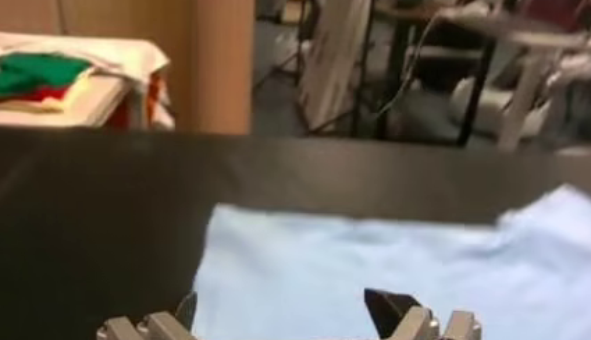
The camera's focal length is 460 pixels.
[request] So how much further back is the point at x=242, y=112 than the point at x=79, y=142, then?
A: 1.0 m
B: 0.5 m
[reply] A
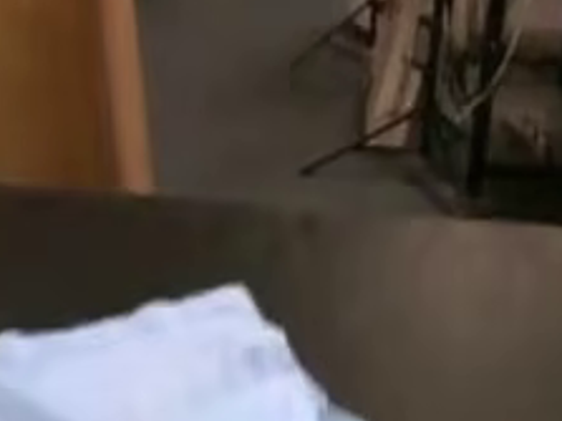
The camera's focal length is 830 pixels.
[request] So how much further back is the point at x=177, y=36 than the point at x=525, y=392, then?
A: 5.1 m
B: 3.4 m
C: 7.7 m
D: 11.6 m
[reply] B
